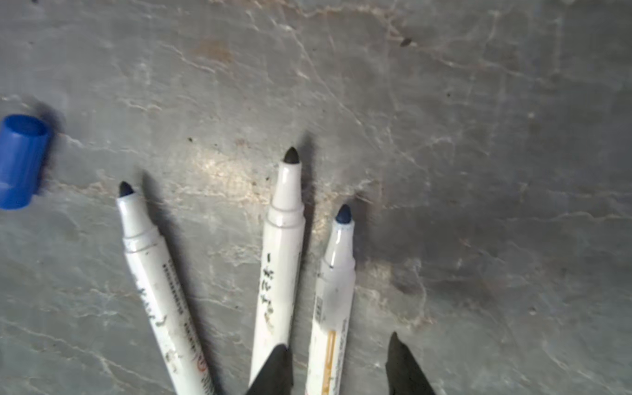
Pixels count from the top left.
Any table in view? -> yep
